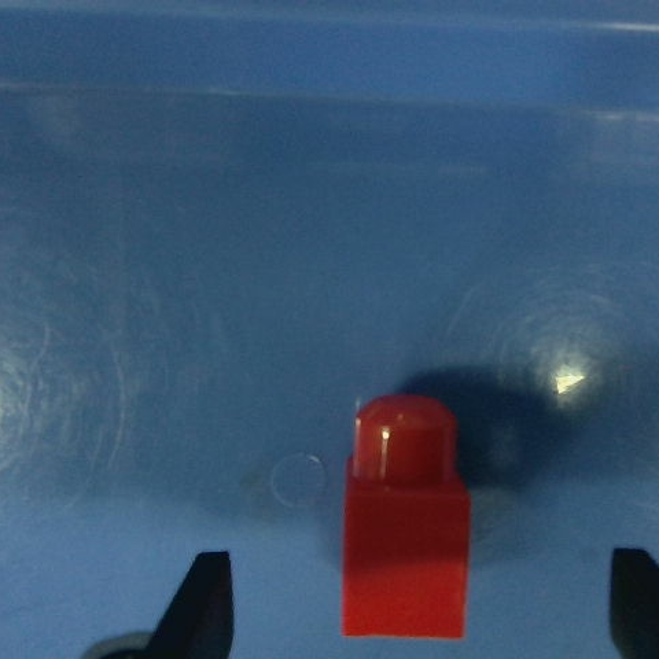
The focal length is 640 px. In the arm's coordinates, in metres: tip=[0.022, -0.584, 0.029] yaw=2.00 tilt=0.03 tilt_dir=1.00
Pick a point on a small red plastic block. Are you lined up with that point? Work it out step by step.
Small red plastic block: pixel (407, 501)
Where the gripper would land: (424, 560)
Offset right in the image ≈ -0.004 m
Offset up in the image ≈ 0.017 m
Image right, in the arm's axes = (cos(yaw), sin(yaw)) = (cos(2.00), sin(2.00)) = (-0.416, 0.909)
Image up, in the arm's axes = (-sin(yaw), cos(yaw)) = (-0.909, -0.416)
Move = offset right * image right + offset up * image up = -0.004 * (-0.416, 0.909) + 0.017 * (-0.909, -0.416) = (-0.014, -0.011) m
Goal = tip + move = (0.022, -0.584) + (-0.014, -0.011) = (0.008, -0.595) m
Length of the move = sqrt((-0.014)^2 + (-0.011)^2) = 0.018 m
Lined up (within 0.02 m)? 0.018 < 0.02, so yes
